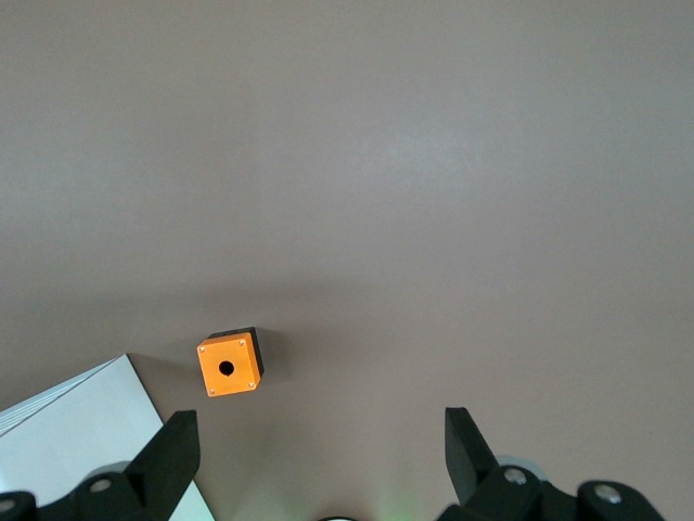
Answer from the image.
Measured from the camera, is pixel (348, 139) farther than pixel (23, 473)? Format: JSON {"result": true}
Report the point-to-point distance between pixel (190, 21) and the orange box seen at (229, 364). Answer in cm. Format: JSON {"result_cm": 49.7}
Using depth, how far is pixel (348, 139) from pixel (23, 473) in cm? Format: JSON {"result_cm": 54.4}
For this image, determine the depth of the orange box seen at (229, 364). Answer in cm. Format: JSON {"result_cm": 61.1}
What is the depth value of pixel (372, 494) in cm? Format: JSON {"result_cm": 69.5}
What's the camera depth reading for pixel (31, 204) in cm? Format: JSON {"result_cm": 63.1}
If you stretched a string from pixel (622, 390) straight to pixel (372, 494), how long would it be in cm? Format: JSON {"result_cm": 44.1}
